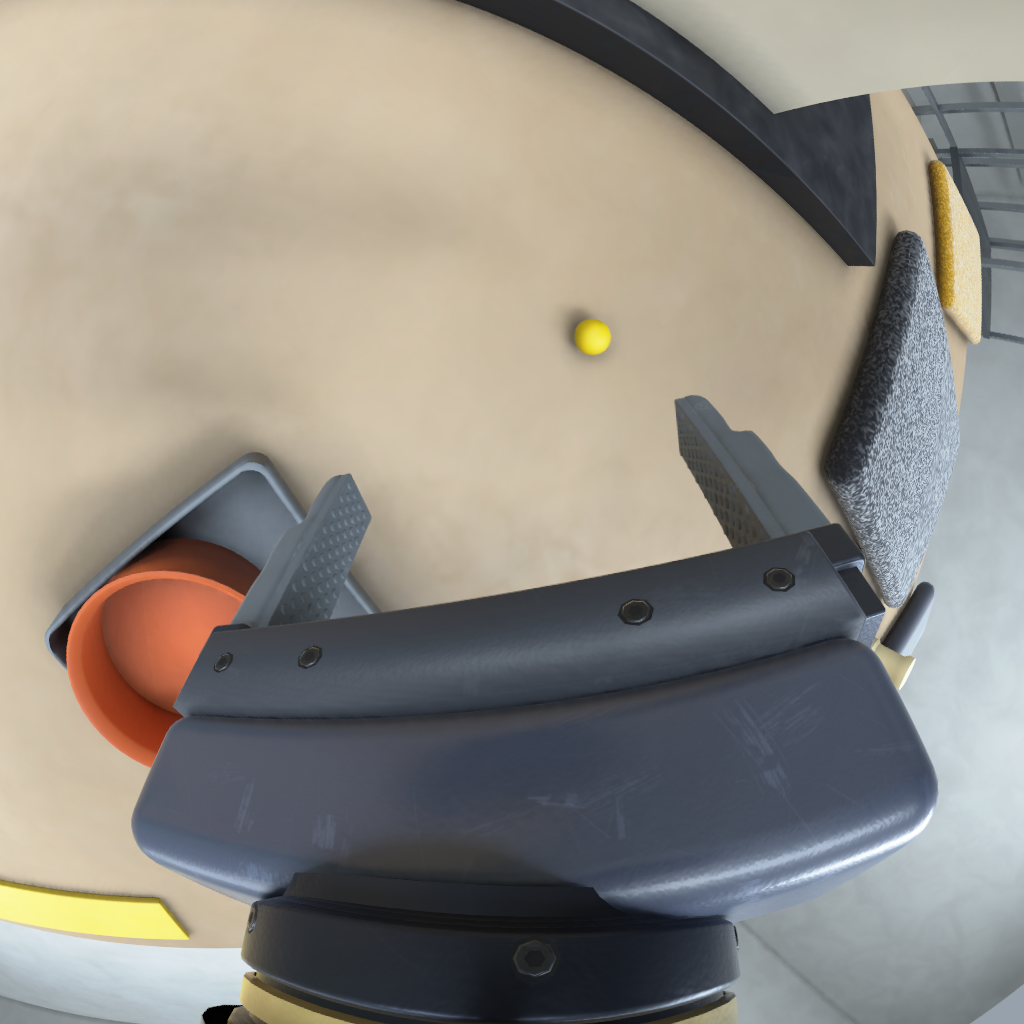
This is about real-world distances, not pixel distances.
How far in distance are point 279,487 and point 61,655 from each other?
14.7cm

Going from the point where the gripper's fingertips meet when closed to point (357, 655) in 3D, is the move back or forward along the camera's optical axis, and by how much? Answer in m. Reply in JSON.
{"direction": "back", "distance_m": 0.088}

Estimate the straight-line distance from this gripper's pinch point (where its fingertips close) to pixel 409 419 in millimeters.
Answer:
92

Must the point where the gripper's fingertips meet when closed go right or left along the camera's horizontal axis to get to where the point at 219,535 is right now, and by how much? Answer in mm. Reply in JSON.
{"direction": "left", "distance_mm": 139}

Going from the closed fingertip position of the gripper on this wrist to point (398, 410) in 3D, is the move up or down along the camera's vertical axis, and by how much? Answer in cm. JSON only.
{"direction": "up", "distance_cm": 3.2}

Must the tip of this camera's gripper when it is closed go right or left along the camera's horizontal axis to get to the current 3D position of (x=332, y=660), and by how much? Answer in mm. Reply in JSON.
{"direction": "left", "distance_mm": 28}

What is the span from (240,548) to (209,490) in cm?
4.6

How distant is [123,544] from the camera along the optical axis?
0.574 feet

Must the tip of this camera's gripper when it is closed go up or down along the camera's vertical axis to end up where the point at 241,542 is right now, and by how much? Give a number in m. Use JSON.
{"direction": "down", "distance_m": 0.032}

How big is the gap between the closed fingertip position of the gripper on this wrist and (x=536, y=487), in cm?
11.8

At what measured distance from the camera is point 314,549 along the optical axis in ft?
0.42

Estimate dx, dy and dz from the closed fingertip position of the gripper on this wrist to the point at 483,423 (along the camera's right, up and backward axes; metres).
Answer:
(-0.015, 0.029, -0.091)

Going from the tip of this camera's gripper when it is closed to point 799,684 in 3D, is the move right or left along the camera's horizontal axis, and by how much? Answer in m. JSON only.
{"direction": "right", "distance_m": 0.032}

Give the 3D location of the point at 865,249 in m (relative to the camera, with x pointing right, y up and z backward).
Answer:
(0.349, 0.259, -0.325)

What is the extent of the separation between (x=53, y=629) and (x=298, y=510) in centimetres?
14.0

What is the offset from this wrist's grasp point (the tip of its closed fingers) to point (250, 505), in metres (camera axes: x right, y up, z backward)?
(-0.123, -0.014, -0.045)

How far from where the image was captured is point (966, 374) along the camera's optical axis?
2069mm

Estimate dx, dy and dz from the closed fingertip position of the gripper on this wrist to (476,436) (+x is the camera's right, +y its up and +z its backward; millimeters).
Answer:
(-19, 23, -91)

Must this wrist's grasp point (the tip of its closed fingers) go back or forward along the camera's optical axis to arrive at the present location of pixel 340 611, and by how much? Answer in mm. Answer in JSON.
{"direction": "forward", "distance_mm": 81}

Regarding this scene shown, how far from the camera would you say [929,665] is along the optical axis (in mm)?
2247
